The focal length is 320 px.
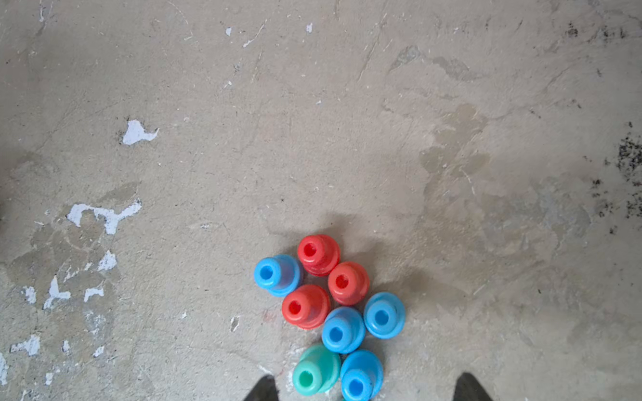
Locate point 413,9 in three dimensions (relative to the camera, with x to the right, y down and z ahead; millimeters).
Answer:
(77, -145, 261)

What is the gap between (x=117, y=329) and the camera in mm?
251

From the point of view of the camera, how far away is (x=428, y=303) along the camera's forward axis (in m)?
0.205

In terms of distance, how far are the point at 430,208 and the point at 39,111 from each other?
1.125 feet

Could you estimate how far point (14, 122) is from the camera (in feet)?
1.059

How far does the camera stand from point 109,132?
0.297 meters

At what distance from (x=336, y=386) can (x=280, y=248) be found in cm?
9.4

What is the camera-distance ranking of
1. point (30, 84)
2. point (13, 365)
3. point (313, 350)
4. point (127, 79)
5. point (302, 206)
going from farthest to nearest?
point (30, 84) > point (127, 79) > point (13, 365) > point (302, 206) > point (313, 350)

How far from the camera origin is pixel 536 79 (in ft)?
0.732

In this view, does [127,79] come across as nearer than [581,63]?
No

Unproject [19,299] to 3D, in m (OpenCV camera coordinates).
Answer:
(-0.224, 0.070, 0.276)

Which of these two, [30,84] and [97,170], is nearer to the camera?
[97,170]

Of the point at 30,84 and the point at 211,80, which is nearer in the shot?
the point at 211,80

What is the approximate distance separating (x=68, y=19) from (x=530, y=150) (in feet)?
1.379

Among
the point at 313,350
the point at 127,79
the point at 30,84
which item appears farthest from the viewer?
the point at 30,84

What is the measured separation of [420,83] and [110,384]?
0.979 ft

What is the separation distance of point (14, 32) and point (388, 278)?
0.409 m

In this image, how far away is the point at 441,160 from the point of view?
8.87 inches

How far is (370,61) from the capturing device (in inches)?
10.17

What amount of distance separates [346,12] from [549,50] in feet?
0.534

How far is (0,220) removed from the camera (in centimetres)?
29.9

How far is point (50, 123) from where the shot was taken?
1.028 ft

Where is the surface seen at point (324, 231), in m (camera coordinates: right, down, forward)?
(0.005, 0.021, 0.233)
